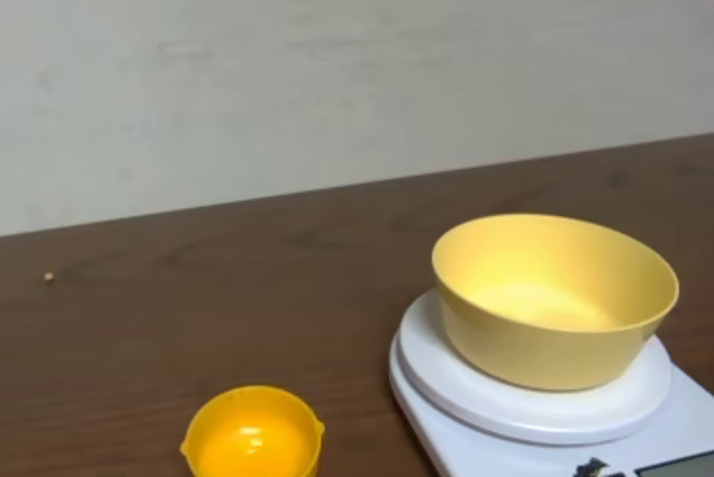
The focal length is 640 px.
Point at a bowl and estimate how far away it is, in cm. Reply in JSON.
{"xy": [557, 289], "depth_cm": 36.7}
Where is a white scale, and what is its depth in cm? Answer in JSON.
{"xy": [508, 437], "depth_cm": 29.7}
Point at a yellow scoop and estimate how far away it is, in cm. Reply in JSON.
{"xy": [249, 446], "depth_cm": 33.1}
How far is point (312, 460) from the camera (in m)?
0.304
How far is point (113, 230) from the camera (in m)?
0.576
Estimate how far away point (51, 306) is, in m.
0.470
